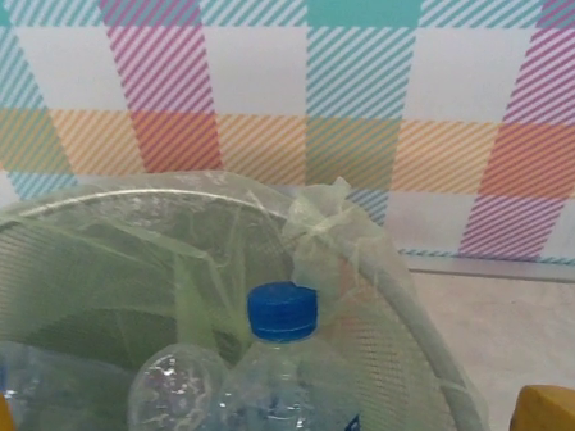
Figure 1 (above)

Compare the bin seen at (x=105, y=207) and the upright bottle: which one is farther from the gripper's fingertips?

The bin.

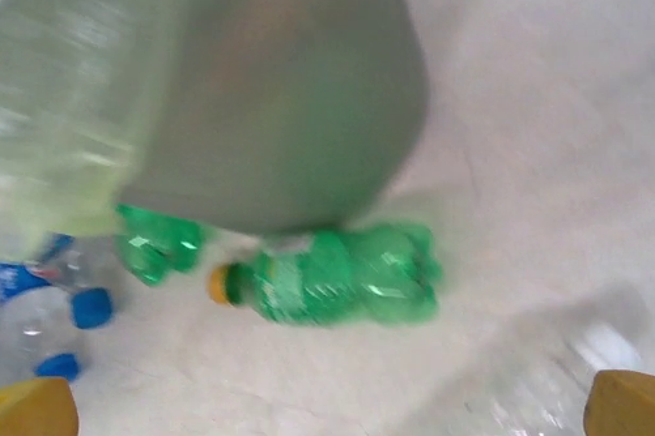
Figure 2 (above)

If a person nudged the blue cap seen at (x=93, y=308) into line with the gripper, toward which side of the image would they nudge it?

Right.

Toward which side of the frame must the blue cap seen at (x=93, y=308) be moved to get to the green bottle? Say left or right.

Right.

